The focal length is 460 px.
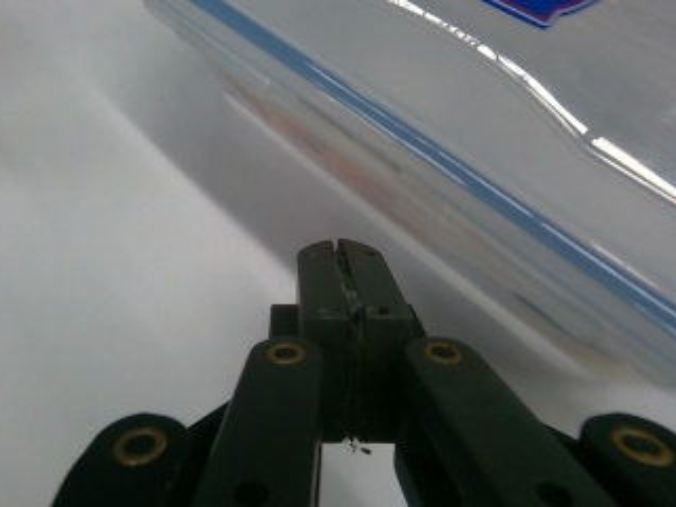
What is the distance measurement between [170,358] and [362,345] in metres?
0.086

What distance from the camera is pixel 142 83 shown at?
184mm

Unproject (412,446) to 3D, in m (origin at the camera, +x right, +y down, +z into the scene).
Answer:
(0.011, 0.030, 0.071)

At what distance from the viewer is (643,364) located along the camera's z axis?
149 mm

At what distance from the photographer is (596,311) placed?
0.503ft

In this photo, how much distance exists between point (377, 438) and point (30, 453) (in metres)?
0.111

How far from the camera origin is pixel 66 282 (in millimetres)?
148

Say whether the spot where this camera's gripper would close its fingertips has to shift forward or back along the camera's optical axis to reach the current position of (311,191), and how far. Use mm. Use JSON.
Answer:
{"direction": "forward", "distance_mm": 55}

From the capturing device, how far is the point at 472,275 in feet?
0.519

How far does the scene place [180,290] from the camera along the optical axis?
15.0cm

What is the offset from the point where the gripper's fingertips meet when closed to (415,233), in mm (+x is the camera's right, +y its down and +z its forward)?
(28, -13, 51)

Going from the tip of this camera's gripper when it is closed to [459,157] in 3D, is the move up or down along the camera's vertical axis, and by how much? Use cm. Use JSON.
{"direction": "up", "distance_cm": 4.2}

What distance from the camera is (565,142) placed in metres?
0.178

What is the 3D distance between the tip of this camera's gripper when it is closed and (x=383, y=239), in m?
0.053

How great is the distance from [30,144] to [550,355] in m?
0.201

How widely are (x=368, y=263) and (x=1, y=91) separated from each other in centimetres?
18.0

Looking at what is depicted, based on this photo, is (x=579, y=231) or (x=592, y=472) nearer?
(x=592, y=472)

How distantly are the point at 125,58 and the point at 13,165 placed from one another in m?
0.065

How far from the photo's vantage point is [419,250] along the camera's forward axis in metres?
0.161

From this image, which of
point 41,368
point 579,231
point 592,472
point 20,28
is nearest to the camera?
point 592,472

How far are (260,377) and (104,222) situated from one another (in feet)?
0.397

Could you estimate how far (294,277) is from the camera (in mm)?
154

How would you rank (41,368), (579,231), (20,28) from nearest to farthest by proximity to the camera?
1. (41,368)
2. (579,231)
3. (20,28)

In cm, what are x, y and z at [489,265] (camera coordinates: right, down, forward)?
(5.1, 0.4, 16.0)

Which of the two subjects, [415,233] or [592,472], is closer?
[592,472]

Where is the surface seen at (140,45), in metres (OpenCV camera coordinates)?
(-0.086, -0.091, 0.192)
